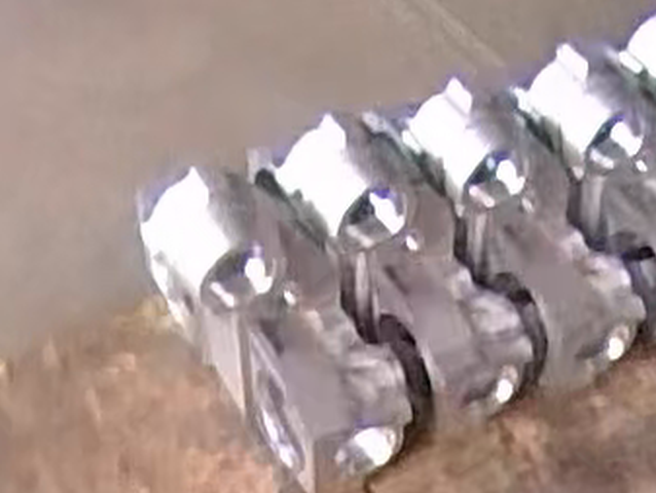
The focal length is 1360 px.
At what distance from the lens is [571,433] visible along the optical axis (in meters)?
1.683

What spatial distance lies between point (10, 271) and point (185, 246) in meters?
0.568

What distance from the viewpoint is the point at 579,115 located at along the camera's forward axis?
1657 millimetres

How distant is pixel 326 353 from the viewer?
5.114ft

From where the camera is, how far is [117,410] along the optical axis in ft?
5.452

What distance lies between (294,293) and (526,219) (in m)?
0.342

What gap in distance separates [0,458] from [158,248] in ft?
1.109

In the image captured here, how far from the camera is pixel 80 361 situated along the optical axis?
1.837 m

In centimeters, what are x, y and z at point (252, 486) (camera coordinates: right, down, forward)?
(-9.0, 28.6, 164.0)

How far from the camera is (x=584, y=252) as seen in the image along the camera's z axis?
173.0 cm

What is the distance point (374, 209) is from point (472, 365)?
0.218 meters

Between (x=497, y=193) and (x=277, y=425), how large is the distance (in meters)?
0.392

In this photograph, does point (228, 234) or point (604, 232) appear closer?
point (228, 234)

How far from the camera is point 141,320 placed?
1809 millimetres

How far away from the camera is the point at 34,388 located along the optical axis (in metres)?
1.681

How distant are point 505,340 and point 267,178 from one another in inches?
14.41

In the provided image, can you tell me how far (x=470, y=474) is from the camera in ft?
5.394

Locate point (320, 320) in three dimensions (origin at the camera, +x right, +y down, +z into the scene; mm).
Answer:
(-9, 87, 1604)

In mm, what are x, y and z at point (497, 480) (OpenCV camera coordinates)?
(203, 280, 1639)

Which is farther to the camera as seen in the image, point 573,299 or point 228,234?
point 573,299

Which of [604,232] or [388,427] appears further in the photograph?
[604,232]
